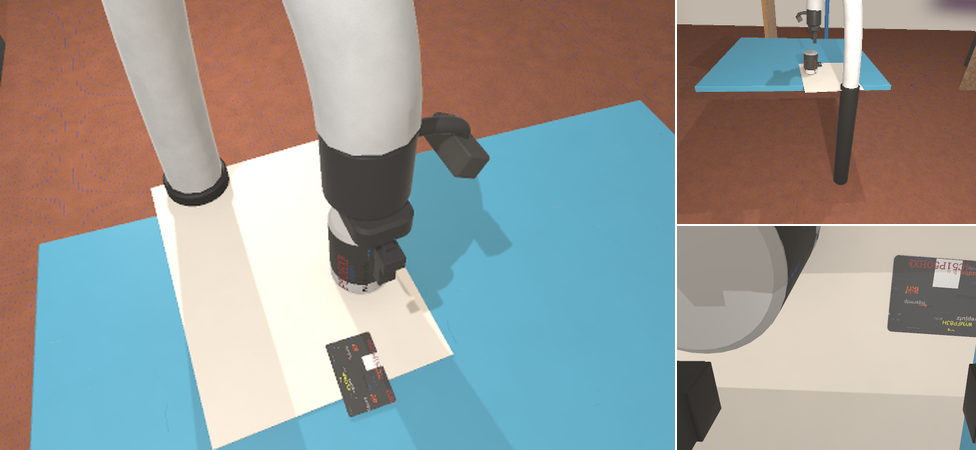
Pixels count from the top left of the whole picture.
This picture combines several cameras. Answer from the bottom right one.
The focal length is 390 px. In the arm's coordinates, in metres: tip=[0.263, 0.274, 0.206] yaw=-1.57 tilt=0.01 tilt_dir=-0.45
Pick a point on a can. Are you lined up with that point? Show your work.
Can: at (729, 282)
Going straight down, the gripper lands at: (859, 252)
Offset right in the picture ≈ -0.043 m
Offset up in the picture ≈ 0.018 m (as if seen from straight overhead; perspective puts the point's pixel below the landing spot)
Picture right, in the arm's axes = (cos(yaw), sin(yaw)) = (cos(-1.57), sin(-1.57)) = (0.001, -1.000)
Picture up, in the arm's axes = (-sin(yaw), cos(yaw)) = (1.000, 0.001)
Move = offset right · picture right + offset up · picture up = -0.043 · (0.001, -1.000) + 0.018 · (1.000, 0.001) = (0.018, 0.043) m
Target = tip + move = (0.263, 0.274) + (0.018, 0.043) = (0.281, 0.317) m
Length of the move = √(0.018² + 0.043²) = 0.047 m
Lined up (within 0.02 m)? 0.047 ≥ 0.02, so no
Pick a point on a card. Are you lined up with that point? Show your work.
Card: at (954, 296)
Going straight down, the gripper lands at: (859, 252)
Offset right in the picture ≈ 0.062 m
Offset up in the picture ≈ -0.029 m
Picture right, in the arm's axes = (cos(yaw), sin(yaw)) = (cos(-1.57), sin(-1.57)) = (0.001, -1.000)
Picture up, in the arm's axes = (-sin(yaw), cos(yaw)) = (1.000, 0.001)
Move = offset right · picture right + offset up · picture up = 0.062 · (0.001, -1.000) + (-0.029) · (1.000, 0.001) = (-0.029, -0.062) m
Target = tip + move = (0.263, 0.274) + (-0.029, -0.062) = (0.234, 0.212) m
Length of the move = √((-0.029)² + (-0.062)²) = 0.068 m
Lined up (within 0.02 m)? 0.068 ≥ 0.02, so no
